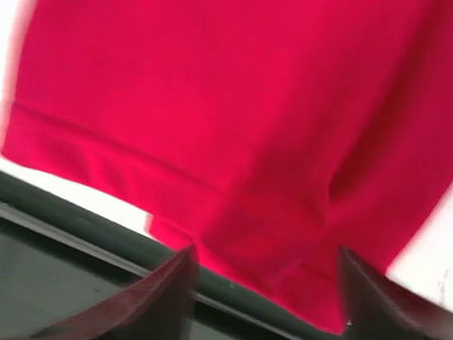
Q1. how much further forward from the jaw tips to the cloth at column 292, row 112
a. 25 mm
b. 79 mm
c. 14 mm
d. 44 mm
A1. d.

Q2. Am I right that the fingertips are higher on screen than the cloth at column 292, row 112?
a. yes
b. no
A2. b.

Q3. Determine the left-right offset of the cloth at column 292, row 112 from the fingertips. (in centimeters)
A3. right by 1.1 cm

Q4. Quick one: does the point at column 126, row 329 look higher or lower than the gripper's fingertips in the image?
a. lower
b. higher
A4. a.

